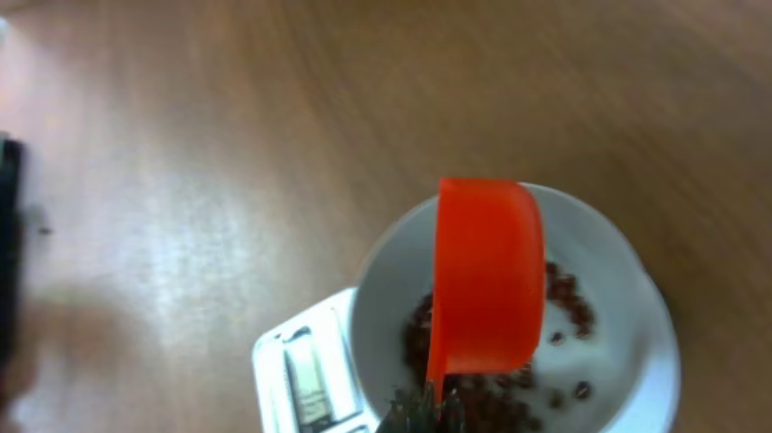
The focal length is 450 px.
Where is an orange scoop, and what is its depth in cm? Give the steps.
Position in the image: (490, 237)
Edge pixels: (435, 288), (542, 295)
Span in the image = √((542 - 435)² + (295 - 288)²) = 107 px
Actual span ≈ 2.5 cm
Depth = focal length × actual span / span in the image = 450 × 2.5 / 107 = 10.5 cm
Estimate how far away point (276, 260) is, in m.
0.329
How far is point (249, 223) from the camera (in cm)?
35.3
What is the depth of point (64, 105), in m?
0.515
